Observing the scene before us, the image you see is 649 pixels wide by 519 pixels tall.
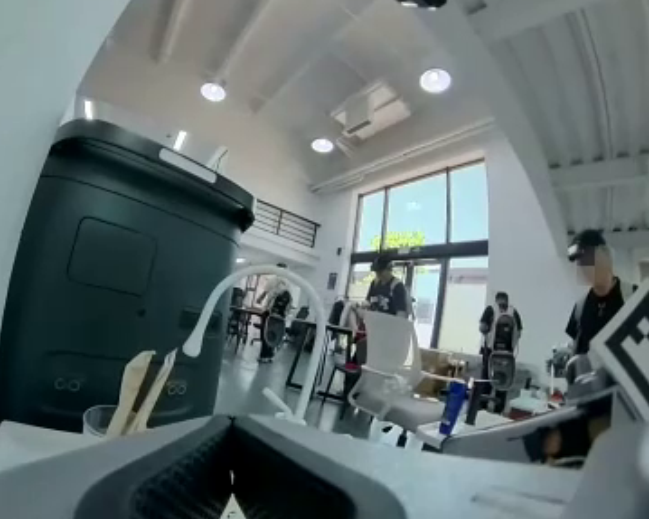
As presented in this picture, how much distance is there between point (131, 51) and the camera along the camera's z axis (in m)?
3.836

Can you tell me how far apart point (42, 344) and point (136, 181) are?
0.356m

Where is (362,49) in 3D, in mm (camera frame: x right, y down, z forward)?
(909, -3736, 4512)

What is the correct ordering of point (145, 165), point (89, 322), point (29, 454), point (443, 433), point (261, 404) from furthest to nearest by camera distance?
point (261, 404) > point (443, 433) > point (145, 165) > point (89, 322) > point (29, 454)

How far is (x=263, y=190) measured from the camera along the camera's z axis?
6286 mm

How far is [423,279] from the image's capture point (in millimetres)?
5886

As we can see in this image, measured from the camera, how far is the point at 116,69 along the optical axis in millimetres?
3712

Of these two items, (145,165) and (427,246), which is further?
(427,246)

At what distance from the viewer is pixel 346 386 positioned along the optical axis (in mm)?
2480

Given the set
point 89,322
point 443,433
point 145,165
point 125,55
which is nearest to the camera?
point 89,322

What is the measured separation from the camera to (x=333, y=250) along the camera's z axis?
7060 mm

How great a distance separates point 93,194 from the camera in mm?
364

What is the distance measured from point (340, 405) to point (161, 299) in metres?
2.426

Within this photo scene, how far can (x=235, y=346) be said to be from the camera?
13.629 feet

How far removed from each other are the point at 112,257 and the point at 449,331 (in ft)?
18.659

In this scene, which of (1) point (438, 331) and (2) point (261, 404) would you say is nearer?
(2) point (261, 404)

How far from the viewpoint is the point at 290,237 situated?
22.719 ft

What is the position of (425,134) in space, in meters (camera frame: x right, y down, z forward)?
(2.106, -2.455, 5.469)

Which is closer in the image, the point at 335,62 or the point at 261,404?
the point at 261,404

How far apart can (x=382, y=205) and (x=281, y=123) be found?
3.113m

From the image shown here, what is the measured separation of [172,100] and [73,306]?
19.823 ft

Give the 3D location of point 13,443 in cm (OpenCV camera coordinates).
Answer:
(-38.8, 25.0, 15.4)

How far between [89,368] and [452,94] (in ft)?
21.579
